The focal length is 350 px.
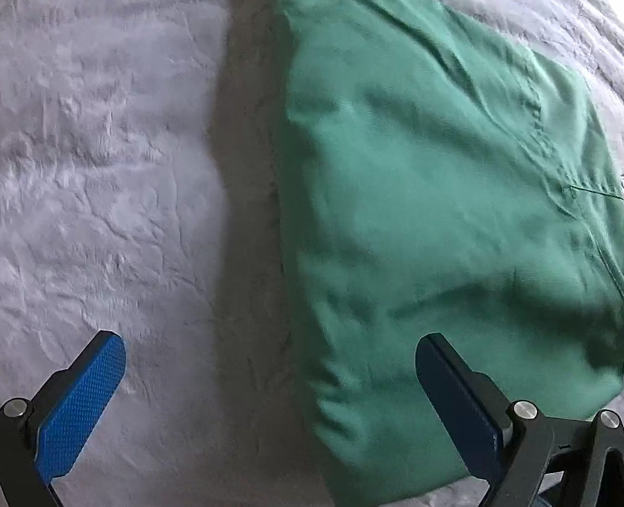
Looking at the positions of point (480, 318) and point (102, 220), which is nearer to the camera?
point (480, 318)

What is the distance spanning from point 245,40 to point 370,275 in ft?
0.61

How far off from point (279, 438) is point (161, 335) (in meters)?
0.10

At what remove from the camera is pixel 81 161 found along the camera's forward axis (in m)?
0.19

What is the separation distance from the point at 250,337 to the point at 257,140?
0.12 meters

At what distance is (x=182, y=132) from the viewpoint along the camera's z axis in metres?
0.20

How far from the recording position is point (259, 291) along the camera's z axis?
0.20m

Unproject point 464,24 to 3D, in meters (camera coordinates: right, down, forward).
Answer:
(0.109, -0.149, 0.180)

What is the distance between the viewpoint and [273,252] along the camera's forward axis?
201mm

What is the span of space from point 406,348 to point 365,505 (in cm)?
8.1

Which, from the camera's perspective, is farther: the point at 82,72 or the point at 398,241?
the point at 82,72

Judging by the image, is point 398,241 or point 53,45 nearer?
point 398,241

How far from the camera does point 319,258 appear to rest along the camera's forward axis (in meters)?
0.16

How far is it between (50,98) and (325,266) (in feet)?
0.79

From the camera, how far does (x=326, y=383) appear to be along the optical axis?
151mm

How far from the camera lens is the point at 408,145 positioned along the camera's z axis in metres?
0.17

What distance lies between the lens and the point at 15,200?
183 mm

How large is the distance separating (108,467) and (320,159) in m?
0.24

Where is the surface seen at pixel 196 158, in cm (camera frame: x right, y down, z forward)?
(-7.1, -5.9, 20.2)

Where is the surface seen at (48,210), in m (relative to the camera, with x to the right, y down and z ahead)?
(-0.179, -0.026, 0.186)

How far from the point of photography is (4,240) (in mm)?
179
